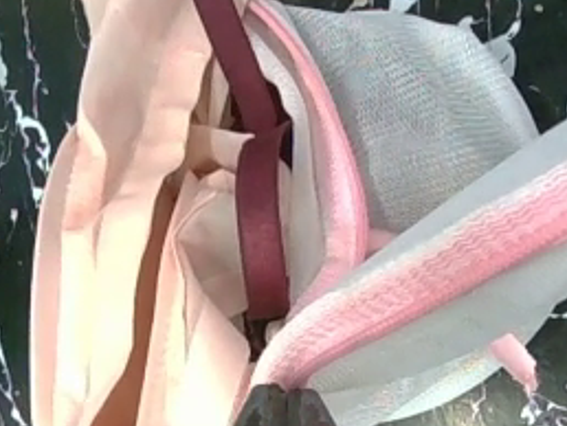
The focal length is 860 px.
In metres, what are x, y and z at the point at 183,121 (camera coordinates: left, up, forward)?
(0.031, 0.027, 0.267)

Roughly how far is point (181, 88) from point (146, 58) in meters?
0.016

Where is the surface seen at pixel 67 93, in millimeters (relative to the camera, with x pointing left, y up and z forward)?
(111, 61, 449)

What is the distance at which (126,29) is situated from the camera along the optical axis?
0.277 m

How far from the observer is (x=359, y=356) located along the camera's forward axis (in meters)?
0.156

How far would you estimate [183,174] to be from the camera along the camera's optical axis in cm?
25.9

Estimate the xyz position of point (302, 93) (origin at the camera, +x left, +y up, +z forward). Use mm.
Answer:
(-6, 36, 264)

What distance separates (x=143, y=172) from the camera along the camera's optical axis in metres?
0.261

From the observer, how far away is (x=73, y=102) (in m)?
0.447

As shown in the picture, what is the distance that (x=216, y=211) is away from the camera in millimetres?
245

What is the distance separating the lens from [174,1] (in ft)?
0.925

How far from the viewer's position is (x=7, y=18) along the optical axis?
47.5 cm

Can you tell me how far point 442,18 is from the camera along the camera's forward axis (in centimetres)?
34.6
